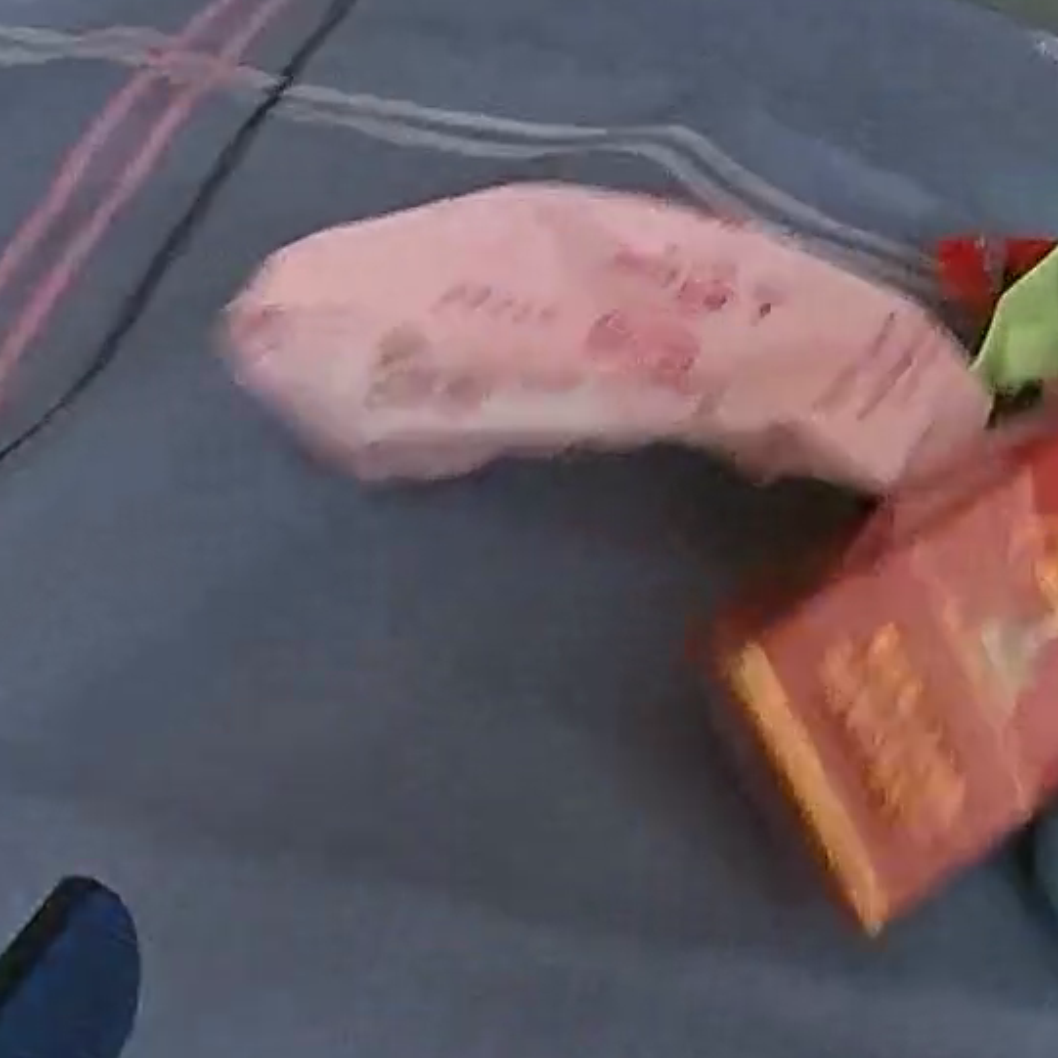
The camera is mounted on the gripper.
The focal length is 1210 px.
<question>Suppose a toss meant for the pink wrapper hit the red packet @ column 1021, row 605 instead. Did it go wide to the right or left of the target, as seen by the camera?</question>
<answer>right</answer>
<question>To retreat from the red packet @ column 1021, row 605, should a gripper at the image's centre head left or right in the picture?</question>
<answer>left</answer>
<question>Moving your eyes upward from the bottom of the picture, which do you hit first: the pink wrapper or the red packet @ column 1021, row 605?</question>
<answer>the red packet</answer>
